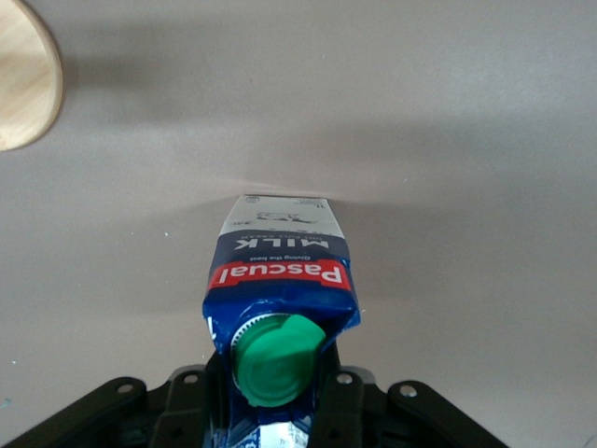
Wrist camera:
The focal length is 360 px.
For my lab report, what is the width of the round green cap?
29 mm
